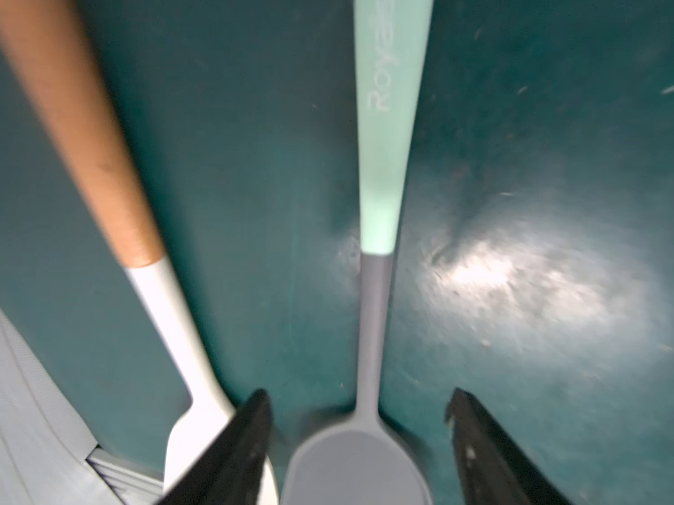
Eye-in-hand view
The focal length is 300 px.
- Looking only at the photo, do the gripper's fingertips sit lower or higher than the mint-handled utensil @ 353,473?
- Higher
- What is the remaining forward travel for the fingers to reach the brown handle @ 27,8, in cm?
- Approx. 4.3 centimeters
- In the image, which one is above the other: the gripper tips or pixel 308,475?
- The gripper tips
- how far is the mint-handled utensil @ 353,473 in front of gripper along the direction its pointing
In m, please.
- Approx. 0.043 meters
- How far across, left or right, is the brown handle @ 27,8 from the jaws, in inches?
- Left by 3.8 inches
